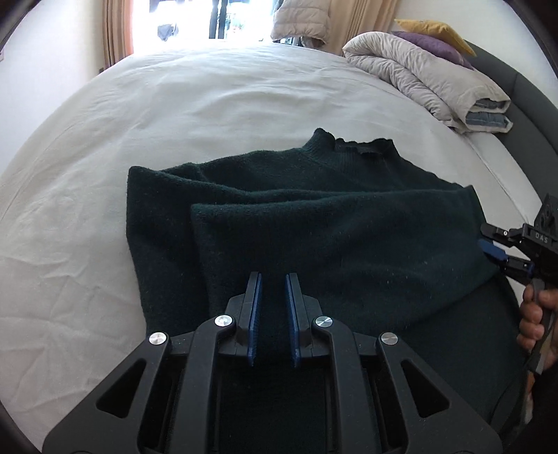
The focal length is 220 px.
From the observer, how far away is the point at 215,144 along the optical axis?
198 millimetres

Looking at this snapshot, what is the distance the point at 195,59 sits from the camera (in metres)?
0.45

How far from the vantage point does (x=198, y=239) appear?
12.3 cm

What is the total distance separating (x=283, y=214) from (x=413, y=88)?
108.0 centimetres

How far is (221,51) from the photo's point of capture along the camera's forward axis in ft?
1.85

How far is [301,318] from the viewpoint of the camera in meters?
0.08

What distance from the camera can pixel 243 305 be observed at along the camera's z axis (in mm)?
90

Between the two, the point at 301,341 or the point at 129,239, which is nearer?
the point at 301,341

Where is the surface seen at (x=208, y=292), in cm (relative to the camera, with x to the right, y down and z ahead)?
(-3.7, 3.9, 11.5)

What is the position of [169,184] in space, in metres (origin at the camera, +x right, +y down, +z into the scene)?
(-0.069, -0.026, 0.129)

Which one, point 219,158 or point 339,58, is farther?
point 339,58

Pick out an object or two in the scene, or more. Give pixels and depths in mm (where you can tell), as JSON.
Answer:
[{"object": "mustard pillow", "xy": [435, 29]}, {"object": "purple pillow", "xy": [432, 47]}, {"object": "rolled beige duvet", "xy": [425, 77], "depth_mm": 613}, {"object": "dark green sweater", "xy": [314, 223], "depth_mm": 142}, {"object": "white sheet", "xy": [174, 115], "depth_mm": 225}]

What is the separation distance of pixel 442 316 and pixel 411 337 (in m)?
0.04

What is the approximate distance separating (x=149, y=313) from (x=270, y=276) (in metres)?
0.07

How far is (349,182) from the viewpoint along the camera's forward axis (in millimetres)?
195

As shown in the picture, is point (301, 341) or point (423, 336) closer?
point (301, 341)

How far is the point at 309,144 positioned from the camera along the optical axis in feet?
0.73

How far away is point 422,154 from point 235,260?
37.6 centimetres
